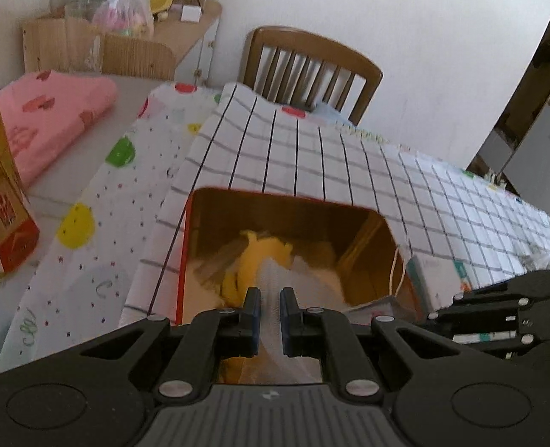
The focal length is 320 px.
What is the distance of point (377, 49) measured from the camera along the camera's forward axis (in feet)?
3.316

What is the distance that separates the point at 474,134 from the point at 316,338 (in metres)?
1.548

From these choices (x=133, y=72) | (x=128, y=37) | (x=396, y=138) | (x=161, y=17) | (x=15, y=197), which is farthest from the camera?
(x=396, y=138)

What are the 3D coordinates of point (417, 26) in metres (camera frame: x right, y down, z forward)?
(0.530, -0.726, 0.925)

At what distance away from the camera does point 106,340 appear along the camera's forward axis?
0.076m

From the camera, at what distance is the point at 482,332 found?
0.556 ft

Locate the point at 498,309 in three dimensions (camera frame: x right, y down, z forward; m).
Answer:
(0.139, 0.054, 0.157)

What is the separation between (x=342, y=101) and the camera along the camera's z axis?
104.3cm

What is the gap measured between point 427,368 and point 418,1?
4.072 ft

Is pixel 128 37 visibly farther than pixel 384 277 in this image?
Yes

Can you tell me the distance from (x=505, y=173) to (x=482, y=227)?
2.578m

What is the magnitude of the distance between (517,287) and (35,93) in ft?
2.006

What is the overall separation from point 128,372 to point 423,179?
0.535 meters

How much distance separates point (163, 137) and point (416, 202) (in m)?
0.372

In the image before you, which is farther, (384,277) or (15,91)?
(15,91)

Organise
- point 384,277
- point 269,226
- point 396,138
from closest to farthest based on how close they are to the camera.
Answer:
point 384,277 → point 269,226 → point 396,138

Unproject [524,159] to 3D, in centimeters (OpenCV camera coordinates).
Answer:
(214.6, -53.8, 206.6)

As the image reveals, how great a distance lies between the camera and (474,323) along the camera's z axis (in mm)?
170

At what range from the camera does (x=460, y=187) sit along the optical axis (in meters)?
0.528

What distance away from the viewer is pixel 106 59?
0.450 meters

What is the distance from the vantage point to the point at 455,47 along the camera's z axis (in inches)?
37.84

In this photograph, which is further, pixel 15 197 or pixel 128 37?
pixel 128 37

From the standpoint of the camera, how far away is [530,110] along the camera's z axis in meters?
2.113
